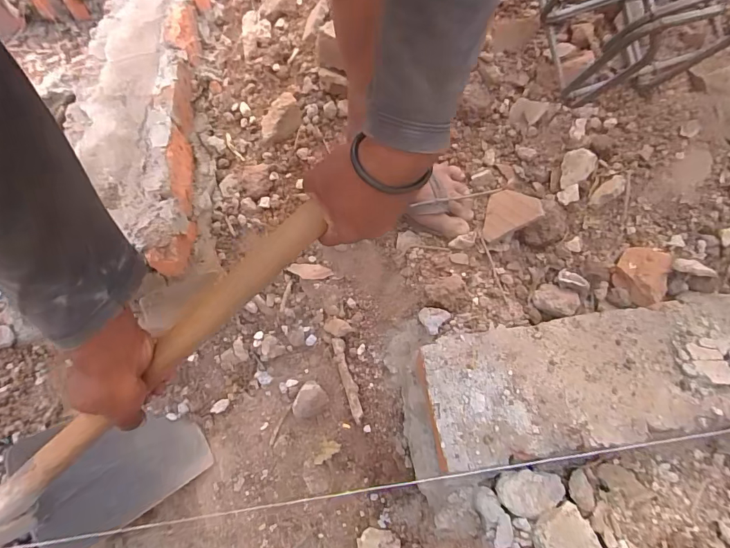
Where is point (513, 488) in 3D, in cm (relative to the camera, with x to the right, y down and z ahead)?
(16.9, 24.4, 47.6)

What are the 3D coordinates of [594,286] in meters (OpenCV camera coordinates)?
(0.322, 0.018, 0.592)

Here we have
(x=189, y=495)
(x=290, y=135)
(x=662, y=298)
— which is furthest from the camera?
(x=290, y=135)

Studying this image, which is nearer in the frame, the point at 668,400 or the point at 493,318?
the point at 668,400

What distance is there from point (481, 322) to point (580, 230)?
0.195m

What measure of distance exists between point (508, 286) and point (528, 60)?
349 mm

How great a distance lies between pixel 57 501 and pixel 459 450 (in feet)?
1.718

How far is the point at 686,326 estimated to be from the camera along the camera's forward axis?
0.520 meters

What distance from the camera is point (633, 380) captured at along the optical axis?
1.606 feet

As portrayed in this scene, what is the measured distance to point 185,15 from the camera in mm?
843

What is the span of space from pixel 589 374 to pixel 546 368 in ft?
0.157

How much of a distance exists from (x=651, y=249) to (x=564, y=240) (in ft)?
0.354

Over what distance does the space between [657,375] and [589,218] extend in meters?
0.227

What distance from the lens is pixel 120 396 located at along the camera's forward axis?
367 millimetres

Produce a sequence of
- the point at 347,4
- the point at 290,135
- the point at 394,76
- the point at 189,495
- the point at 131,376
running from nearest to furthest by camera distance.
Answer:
the point at 394,76
the point at 131,376
the point at 347,4
the point at 189,495
the point at 290,135

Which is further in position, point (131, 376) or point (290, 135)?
point (290, 135)

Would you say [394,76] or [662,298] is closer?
[394,76]

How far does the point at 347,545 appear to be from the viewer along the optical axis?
58.6 centimetres

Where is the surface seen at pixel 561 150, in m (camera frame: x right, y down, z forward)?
(0.296, -0.186, 0.635)

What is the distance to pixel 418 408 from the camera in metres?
0.566

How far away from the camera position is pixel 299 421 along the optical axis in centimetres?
67.8

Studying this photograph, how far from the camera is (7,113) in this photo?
9.12 inches

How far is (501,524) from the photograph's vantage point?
1.492 feet
